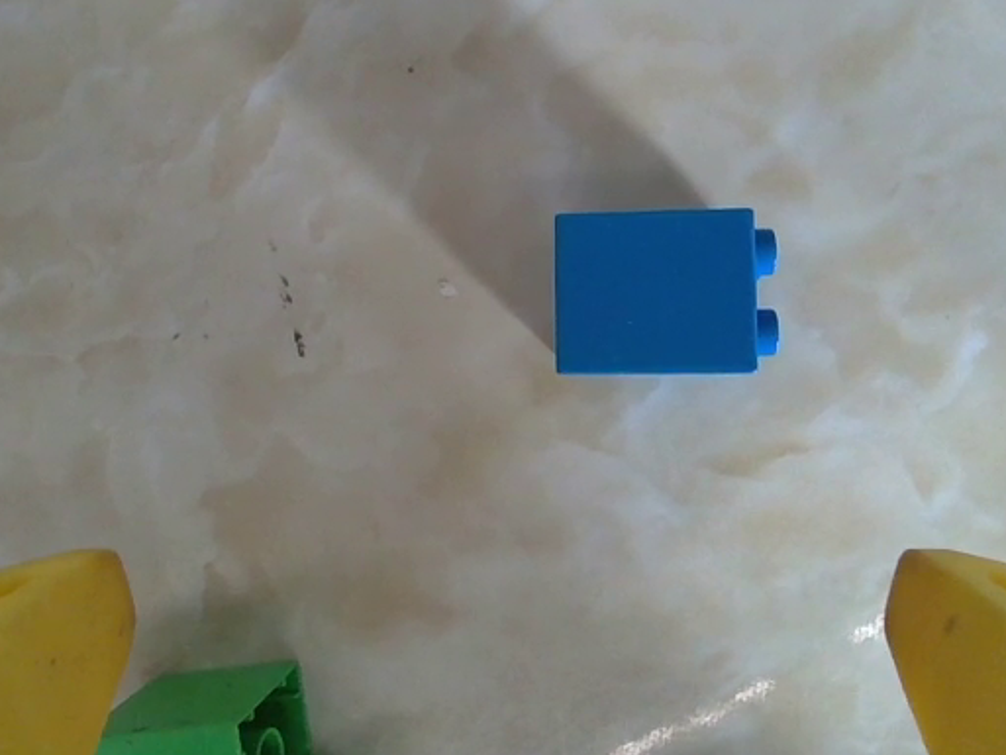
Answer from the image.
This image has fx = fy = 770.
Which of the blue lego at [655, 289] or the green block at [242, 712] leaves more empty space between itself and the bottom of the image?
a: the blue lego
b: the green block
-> a: the blue lego
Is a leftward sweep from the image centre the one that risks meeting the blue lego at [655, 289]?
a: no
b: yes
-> a: no
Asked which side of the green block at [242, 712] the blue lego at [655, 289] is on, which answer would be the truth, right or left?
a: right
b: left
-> a: right
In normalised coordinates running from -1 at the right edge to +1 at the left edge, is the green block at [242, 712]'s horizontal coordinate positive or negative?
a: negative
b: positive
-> b: positive
